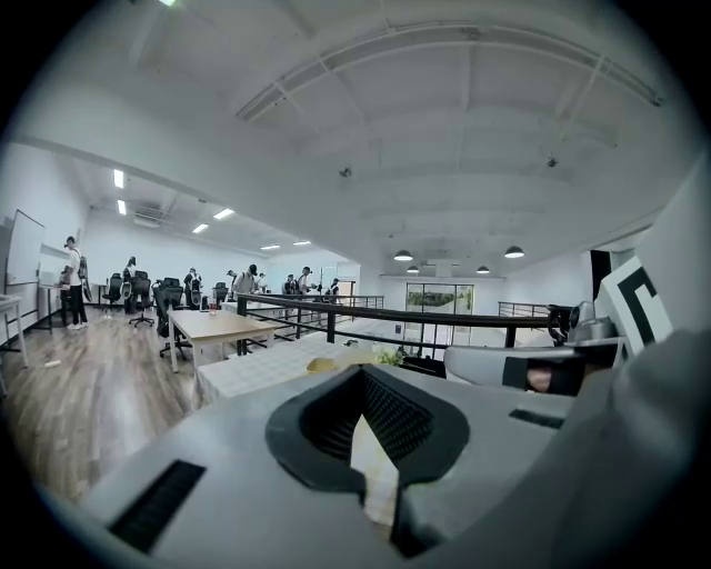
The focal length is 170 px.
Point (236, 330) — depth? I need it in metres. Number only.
1.21
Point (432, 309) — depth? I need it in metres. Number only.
7.40
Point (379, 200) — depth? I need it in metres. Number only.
4.29
